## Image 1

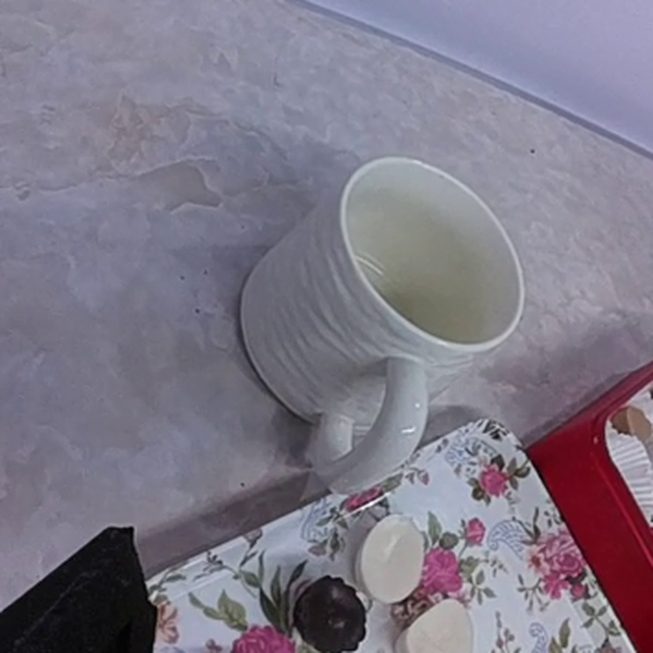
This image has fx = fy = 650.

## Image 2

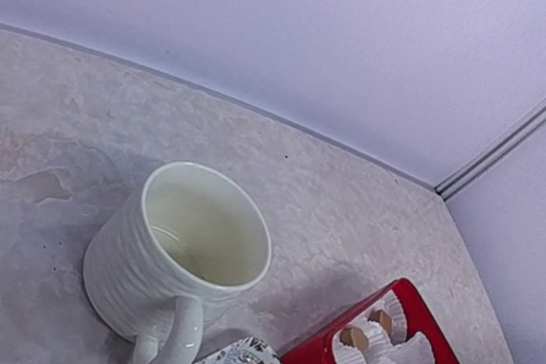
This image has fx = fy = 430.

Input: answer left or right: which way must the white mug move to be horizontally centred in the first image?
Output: Left.
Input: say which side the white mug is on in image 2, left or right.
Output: Left.
